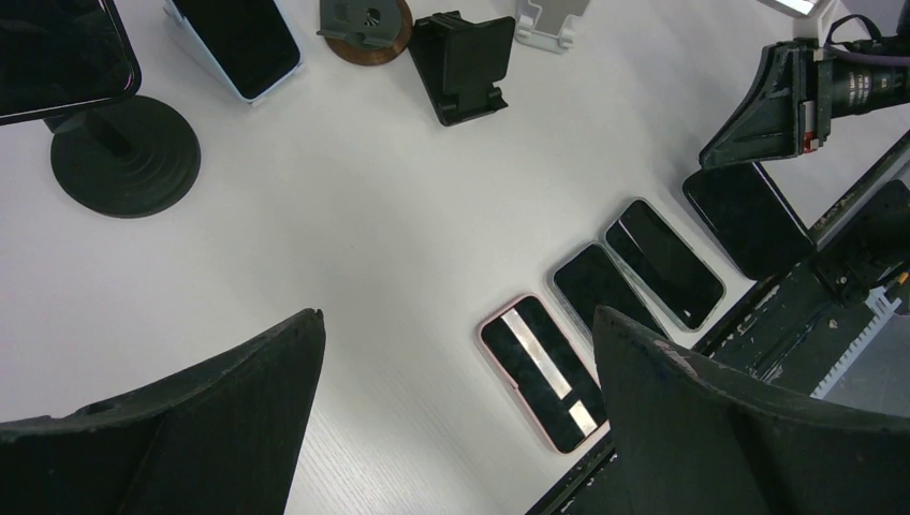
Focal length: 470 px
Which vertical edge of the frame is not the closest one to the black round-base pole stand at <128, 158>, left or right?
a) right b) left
a
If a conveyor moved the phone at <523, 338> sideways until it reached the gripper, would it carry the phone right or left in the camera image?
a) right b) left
b
